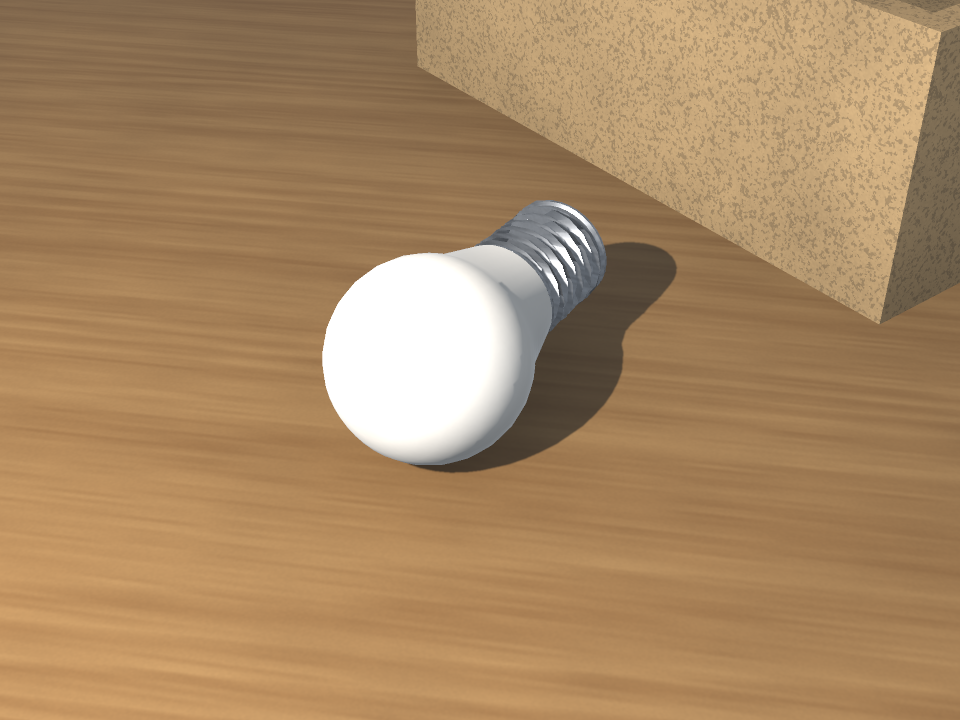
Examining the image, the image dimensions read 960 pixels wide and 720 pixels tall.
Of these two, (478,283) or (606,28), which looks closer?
(478,283)

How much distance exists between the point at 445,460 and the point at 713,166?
131mm

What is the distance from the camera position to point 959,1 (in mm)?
491

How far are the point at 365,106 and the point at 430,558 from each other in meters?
0.210

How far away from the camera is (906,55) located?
286 millimetres

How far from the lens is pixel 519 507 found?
267mm

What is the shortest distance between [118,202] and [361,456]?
13.7cm

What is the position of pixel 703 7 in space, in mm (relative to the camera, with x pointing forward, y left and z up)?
(330, -57, 89)

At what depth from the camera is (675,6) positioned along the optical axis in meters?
0.338

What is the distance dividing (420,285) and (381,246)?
9.9 cm

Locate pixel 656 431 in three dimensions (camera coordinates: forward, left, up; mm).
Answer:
(287, -39, -16)

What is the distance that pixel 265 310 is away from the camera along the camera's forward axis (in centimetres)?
32.7

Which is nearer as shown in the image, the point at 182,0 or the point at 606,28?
the point at 606,28

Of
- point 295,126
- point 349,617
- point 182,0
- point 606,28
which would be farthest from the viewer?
point 182,0

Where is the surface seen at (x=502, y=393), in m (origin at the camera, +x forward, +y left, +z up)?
(0.257, -0.004, -0.007)

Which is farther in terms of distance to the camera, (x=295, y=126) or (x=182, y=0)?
(x=182, y=0)

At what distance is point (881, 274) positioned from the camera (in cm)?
31.4

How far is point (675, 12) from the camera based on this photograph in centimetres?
33.9

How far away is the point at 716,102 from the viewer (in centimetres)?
33.9

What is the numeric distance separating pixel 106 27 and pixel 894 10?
30.4cm

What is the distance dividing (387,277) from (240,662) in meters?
0.079

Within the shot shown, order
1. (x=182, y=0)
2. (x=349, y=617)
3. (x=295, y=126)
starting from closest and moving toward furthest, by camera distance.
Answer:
(x=349, y=617), (x=295, y=126), (x=182, y=0)

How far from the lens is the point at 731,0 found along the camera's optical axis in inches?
12.67
